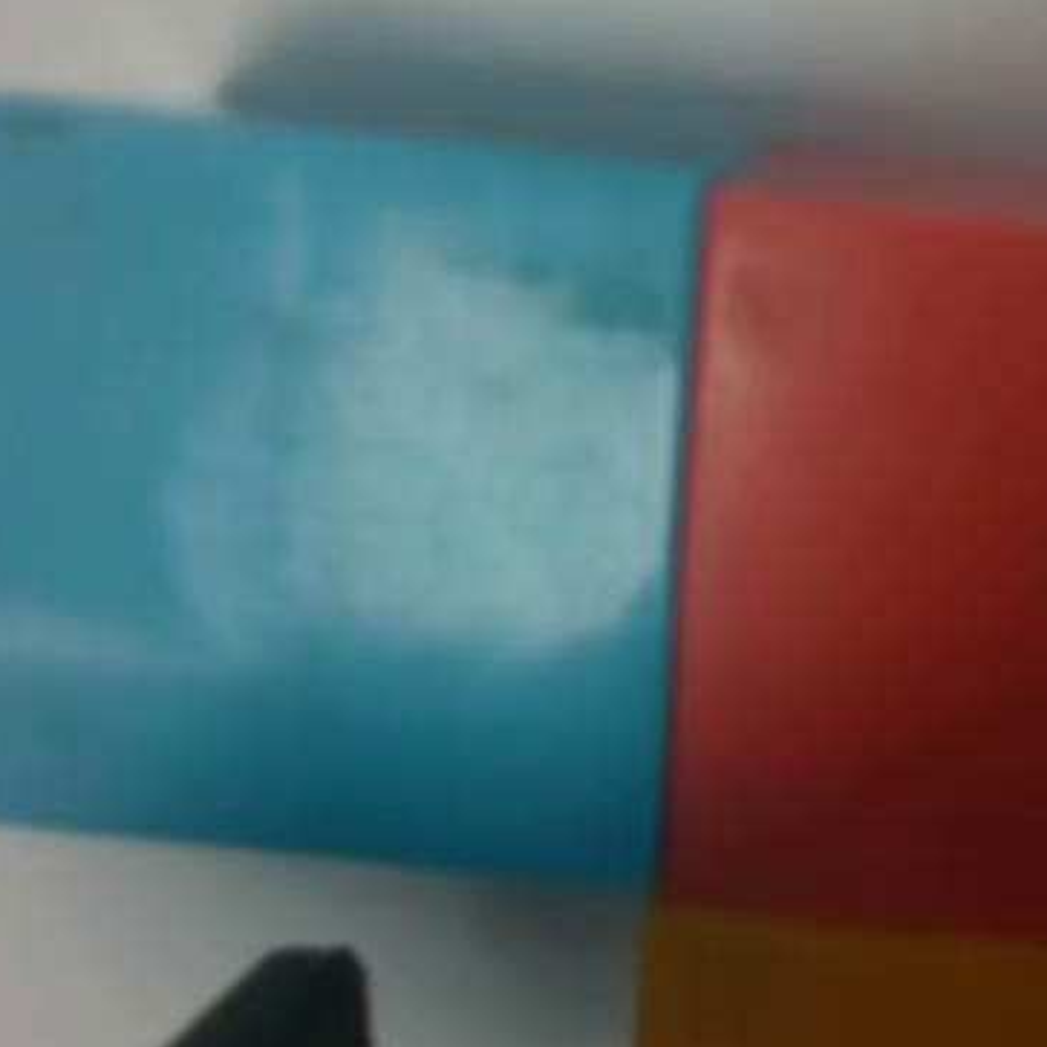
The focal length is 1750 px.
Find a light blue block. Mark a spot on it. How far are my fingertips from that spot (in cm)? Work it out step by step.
Where the fingertips would meet: pixel (812, 1011), depth ≈ 12.0 cm
Light blue block: pixel (312, 411), depth ≈ 9.2 cm
Ahead = object depth - fingertip depth = 9.2 - 12.0 = -2.8 cm
Right of the fingertips ≈ -2.7 cm
Down from the fingertips ≈ -3.8 cm
Total distance = sqrt(ahead^2 + right^2 + down^2) = sqrt((-2.8)^2 + (-2.7)^2 + (-3.8)^2) = 5.4 cm
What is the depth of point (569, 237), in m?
0.089
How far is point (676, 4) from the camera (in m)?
0.136
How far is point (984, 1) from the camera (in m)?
0.135
